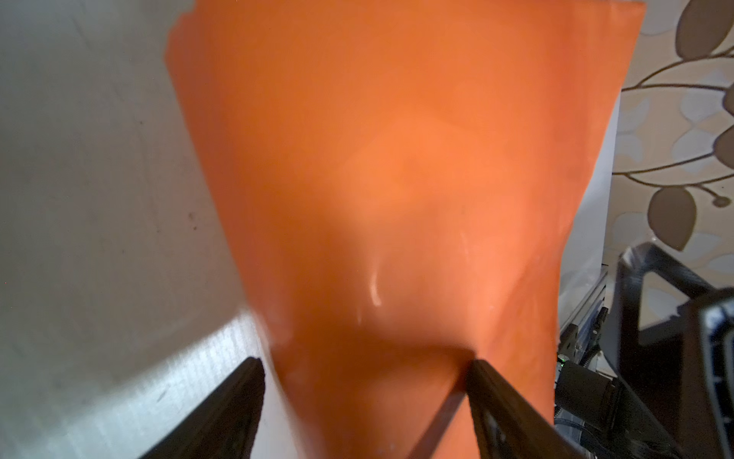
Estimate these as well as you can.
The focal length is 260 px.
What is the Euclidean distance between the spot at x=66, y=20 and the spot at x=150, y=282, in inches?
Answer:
3.2 inches.
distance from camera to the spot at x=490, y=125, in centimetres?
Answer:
7.0 centimetres.
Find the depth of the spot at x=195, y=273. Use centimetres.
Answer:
10.4 centimetres.
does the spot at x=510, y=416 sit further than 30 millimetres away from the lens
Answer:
Yep.
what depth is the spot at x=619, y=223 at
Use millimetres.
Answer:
522 millimetres.
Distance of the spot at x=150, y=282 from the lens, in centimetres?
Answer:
9.6 centimetres.
